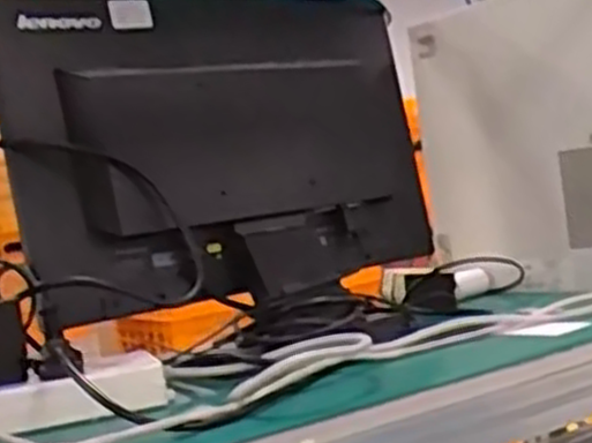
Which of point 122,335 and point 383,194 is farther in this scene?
point 383,194

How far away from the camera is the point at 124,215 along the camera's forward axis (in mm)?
753

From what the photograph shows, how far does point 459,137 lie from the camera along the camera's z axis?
110.2cm

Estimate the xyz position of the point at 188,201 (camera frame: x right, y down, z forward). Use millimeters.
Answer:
(-91, -17, 786)

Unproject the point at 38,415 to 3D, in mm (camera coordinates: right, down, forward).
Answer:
(-174, 131, 619)

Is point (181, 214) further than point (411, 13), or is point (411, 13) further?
point (411, 13)

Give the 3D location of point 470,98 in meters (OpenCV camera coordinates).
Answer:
(0.201, -0.141, 1.076)

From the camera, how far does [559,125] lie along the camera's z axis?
989mm

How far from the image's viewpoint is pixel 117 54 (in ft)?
2.753

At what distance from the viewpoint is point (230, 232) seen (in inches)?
32.42

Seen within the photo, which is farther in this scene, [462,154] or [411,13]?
[411,13]

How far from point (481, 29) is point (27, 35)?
0.515 meters

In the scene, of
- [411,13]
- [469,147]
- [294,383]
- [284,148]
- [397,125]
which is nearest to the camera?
[294,383]

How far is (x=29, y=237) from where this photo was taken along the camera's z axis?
2.520 feet

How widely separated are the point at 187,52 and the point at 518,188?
1.321 feet

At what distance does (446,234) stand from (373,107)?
0.831 ft

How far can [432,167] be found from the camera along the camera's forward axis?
1136 mm

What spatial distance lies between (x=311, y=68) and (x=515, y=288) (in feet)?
1.128

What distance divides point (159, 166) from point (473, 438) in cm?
33.7

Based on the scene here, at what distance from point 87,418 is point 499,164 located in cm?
60.4

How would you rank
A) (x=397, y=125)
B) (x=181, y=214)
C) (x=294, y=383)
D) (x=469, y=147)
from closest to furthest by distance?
(x=294, y=383) < (x=181, y=214) < (x=397, y=125) < (x=469, y=147)

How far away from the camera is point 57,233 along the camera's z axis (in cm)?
80.1

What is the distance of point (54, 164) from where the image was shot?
79.8 centimetres
